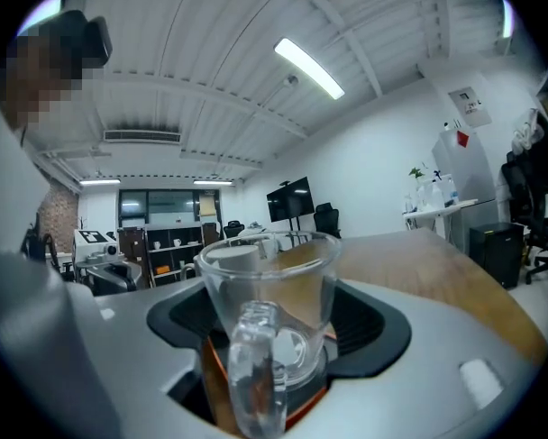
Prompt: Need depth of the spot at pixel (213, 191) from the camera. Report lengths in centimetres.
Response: 482.6 centimetres.

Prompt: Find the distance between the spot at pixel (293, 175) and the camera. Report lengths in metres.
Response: 3.292 metres.

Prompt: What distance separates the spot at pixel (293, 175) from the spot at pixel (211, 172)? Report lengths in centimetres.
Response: 282.2 centimetres.

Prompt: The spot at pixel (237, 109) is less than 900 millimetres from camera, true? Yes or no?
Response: No.

